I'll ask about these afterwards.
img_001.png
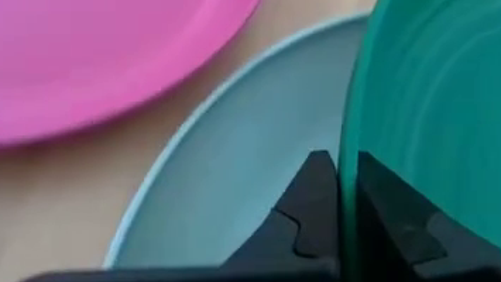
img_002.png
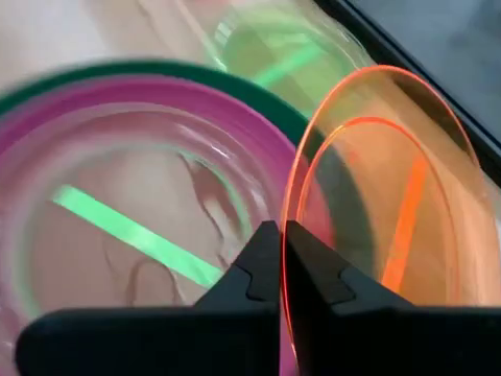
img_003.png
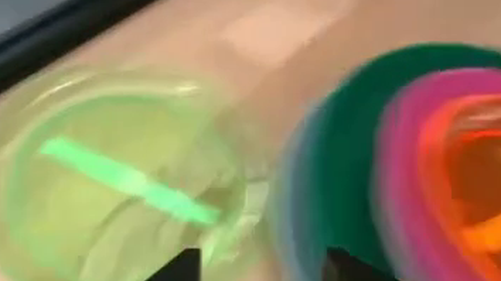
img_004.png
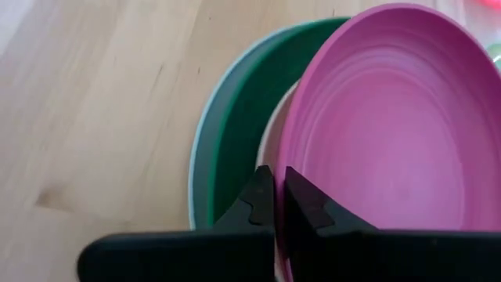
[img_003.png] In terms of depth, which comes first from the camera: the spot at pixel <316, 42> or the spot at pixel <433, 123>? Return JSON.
{"estimate": "spot at pixel <433, 123>"}
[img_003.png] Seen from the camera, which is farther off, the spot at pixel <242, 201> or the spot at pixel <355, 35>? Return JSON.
{"estimate": "spot at pixel <355, 35>"}
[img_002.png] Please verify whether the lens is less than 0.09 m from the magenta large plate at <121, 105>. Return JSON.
{"estimate": false}
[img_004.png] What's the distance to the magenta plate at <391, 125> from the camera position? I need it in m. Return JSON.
{"estimate_m": 0.154}
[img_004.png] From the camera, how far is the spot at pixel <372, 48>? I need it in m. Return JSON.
{"estimate_m": 0.145}
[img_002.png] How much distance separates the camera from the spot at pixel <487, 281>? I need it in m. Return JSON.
{"estimate_m": 0.237}
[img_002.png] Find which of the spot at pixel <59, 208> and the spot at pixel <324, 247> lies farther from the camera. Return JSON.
{"estimate": "spot at pixel <59, 208>"}
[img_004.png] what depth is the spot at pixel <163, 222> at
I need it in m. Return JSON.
{"estimate_m": 0.142}
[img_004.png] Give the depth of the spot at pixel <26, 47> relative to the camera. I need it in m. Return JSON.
{"estimate_m": 0.148}
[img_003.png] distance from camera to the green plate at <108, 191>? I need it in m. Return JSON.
{"estimate_m": 0.238}
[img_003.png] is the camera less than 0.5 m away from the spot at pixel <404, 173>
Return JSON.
{"estimate": true}
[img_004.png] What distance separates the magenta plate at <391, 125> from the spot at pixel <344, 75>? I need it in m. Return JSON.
{"estimate_m": 0.046}
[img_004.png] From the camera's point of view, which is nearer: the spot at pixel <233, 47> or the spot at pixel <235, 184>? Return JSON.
{"estimate": "spot at pixel <235, 184>"}
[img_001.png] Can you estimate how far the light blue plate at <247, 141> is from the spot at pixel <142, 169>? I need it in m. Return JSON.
{"estimate_m": 0.037}
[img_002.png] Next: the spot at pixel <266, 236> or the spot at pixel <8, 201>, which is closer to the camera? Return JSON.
{"estimate": "spot at pixel <266, 236>"}
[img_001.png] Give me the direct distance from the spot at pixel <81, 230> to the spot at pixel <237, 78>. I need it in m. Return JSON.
{"estimate_m": 0.072}
